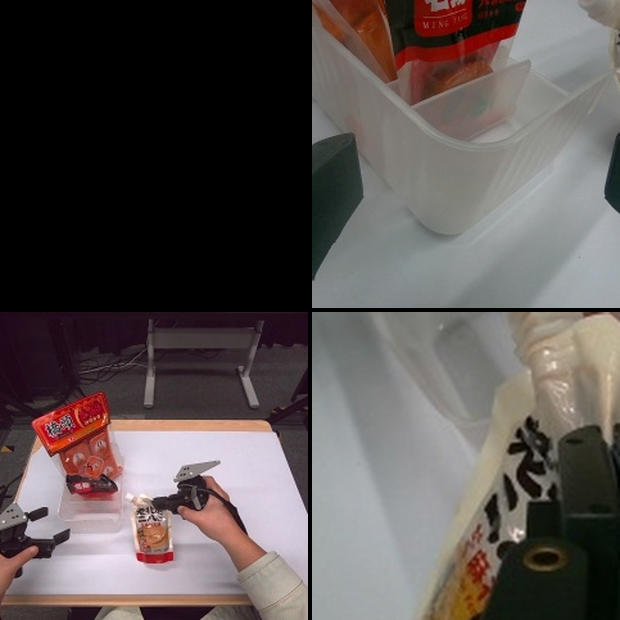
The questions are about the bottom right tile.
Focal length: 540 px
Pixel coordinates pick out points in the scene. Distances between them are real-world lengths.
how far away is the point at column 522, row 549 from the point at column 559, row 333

3.9 inches

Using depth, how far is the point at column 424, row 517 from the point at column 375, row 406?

3.2 inches

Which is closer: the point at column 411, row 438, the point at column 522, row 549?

the point at column 522, row 549

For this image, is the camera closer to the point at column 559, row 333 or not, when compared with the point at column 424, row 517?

yep

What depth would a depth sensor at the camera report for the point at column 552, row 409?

5.7 inches

